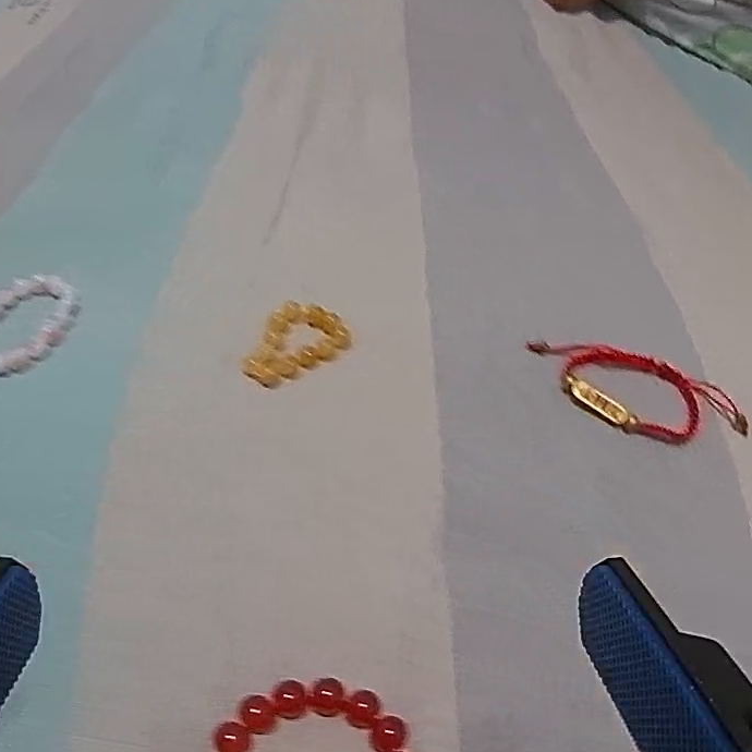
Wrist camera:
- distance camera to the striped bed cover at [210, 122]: 50.9 centimetres
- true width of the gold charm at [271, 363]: 5.4 centimetres
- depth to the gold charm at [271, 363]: 32.5 centimetres
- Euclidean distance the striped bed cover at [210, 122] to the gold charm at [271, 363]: 27.9 centimetres
